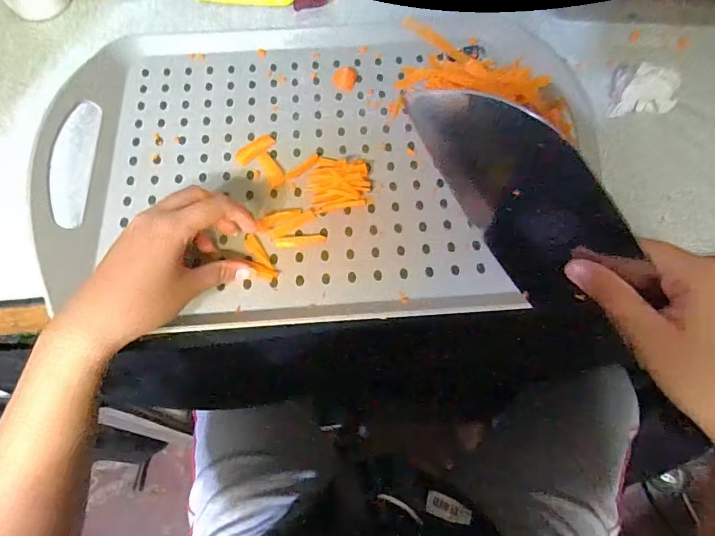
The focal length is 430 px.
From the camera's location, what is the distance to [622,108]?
0.40 meters

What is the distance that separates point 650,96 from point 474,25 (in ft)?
0.59

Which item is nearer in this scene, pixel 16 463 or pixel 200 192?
pixel 16 463

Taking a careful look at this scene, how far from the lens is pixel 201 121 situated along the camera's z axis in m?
0.40

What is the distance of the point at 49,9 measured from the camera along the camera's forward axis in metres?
0.44

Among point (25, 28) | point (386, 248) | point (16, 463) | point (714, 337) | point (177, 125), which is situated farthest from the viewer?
point (25, 28)

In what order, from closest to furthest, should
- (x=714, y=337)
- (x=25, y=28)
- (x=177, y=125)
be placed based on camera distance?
(x=714, y=337), (x=177, y=125), (x=25, y=28)

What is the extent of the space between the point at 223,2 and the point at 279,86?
0.14 meters

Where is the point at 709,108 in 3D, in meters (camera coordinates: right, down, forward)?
(0.331, -0.151, 0.405)

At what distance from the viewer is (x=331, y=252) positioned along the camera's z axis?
0.36 m

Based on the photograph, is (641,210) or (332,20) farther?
(332,20)

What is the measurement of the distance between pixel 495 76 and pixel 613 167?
0.14 metres

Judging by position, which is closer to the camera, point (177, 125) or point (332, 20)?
point (177, 125)

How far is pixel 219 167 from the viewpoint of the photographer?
38.7cm

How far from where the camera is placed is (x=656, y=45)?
430mm

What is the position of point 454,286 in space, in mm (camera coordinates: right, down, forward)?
(78, 15, 344)

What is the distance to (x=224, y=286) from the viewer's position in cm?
34.6

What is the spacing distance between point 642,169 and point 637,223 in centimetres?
5.8

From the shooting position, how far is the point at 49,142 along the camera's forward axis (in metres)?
0.36

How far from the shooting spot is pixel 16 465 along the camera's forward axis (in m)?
0.25

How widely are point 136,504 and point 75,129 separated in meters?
0.88

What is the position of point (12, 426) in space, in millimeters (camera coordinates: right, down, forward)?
(-202, 93, 252)

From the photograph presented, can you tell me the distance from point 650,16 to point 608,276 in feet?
1.16
